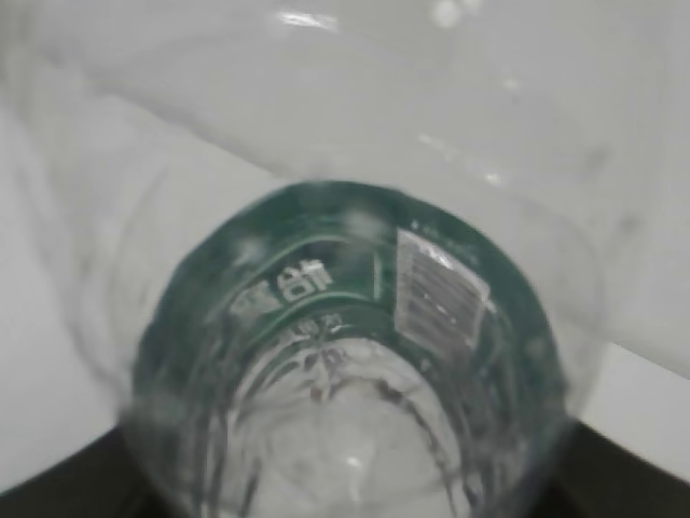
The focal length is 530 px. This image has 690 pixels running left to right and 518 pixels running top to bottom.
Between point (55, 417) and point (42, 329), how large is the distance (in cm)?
8.0

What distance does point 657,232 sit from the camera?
1.385ft

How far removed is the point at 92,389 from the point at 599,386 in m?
0.400

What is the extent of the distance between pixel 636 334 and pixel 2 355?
0.516m

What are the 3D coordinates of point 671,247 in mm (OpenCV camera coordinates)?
(253, 6, 418)

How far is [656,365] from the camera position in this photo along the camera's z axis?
1.551ft

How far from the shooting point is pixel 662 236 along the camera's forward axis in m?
0.419

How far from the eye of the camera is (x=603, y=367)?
462 mm

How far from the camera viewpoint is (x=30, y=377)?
381 millimetres

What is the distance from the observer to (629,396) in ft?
1.455

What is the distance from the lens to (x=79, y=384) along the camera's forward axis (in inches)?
15.01

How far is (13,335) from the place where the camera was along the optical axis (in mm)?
403

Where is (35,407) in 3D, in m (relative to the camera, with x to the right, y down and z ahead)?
(-0.213, 0.115, 0.364)

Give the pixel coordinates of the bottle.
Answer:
[345,357]
